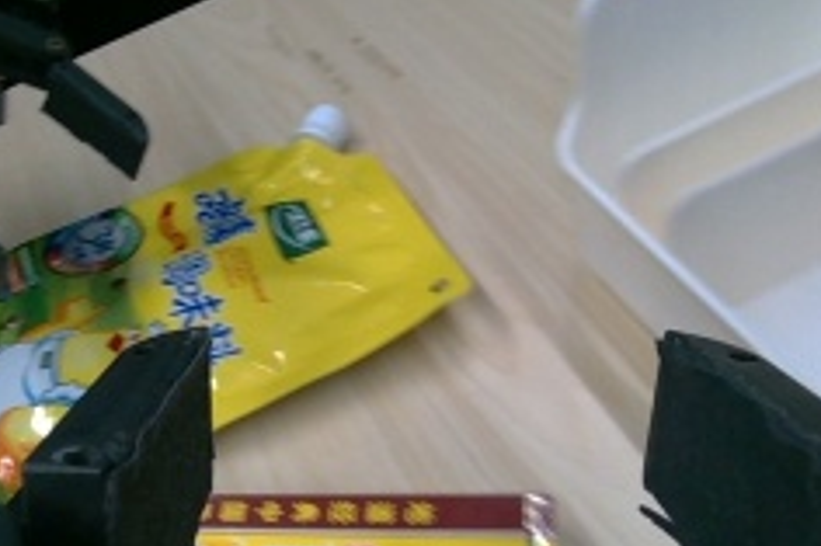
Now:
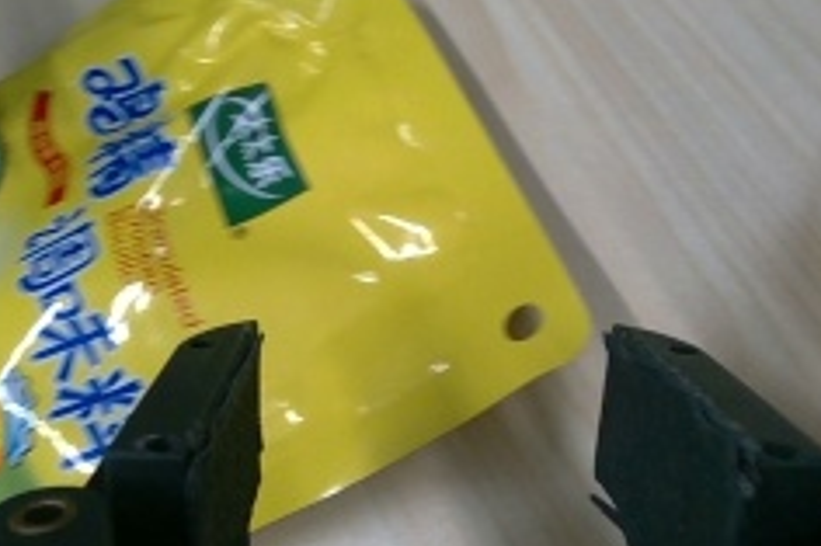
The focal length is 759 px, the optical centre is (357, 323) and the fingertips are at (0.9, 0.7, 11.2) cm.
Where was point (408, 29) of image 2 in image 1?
[384, 179]
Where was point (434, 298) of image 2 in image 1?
[395, 286]
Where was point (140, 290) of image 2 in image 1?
[235, 284]
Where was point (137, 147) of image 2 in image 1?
[233, 223]
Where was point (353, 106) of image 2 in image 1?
[353, 210]
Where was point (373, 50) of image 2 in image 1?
[365, 187]
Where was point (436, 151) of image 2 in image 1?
[397, 229]
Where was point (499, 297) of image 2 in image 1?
[427, 279]
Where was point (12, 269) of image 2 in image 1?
[155, 277]
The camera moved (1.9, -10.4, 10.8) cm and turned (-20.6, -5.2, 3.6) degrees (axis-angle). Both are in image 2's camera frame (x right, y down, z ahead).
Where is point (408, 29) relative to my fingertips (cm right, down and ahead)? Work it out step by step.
Same point in image 1: (384, 179)
Lens distortion: small
Corrected for the turn = (384, 179) rotated by (20.6, 5.2, -3.6) degrees = (443, -146)
Parallax in y = -146 - 29 = -175 px
Pixels from centre = -146 - 323 = -469 px
Depth = (focal length × move down - pixels from centre × move ahead) / parallax = (759 × (-10.4) - (-469) × 10.8) / (-175) = (-7893.6 - (-5065.2)) / (-175) = -2828.4 / (-175) = 16.2 cm
Right of the camera = (x - centre x) × depth / focal length = (408 - 357) × 16.2 / 759 = 1.1 cm
Down from the camera = (y - centre y) × depth / focal length = (29 - 323) × 16.2 / 759 = -6.3 cm
From the fingertips = (right, down, depth) - fingertips = (1.1, -6.3, 16.2) - (0.9, 0.7, 11.2) = (0.2, -7.0, 5.0) cm
Between the fingers? no
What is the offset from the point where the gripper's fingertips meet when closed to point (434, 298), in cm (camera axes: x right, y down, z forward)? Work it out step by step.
Same point in image 1: (395, 286)
Lens distortion: small
Corrected for the turn = (395, 286) rotated by (20.6, 5.2, -3.6) degrees = (460, -12)
Parallax in y = -12 - 298 = -310 px
Pixels from centre = -12 - 323 = -335 px
Depth = (focal length × move down - pixels from centre × move ahead) / parallax = (759 × (-10.4) - (-335) × 10.8) / (-310) = (-7893.6 - (-3618)) / (-310) = -4275.6 / (-310) = 13.8 cm
Right of the camera = (x - centre x) × depth / focal length = (434 - 357) × 13.8 / 759 = 1.4 cm
Down from the camera = (y - centre y) × depth / focal length = (298 - 323) × 13.8 / 759 = -0.5 cm
From the fingertips = (right, down, depth) - fingertips = (1.4, -0.5, 13.8) - (0.9, 0.7, 11.2) = (0.5, -1.2, 2.6) cm
Between the fingers? no
